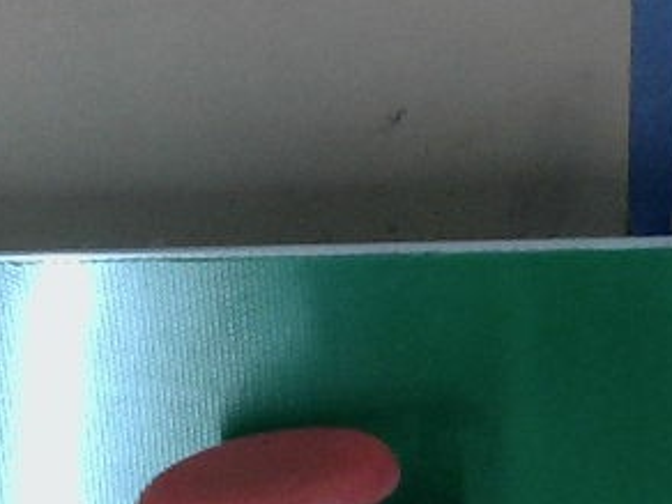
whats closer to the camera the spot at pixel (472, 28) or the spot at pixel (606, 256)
The spot at pixel (606, 256)
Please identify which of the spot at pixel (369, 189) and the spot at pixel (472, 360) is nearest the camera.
The spot at pixel (472, 360)
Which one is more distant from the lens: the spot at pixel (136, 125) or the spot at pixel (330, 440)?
The spot at pixel (136, 125)
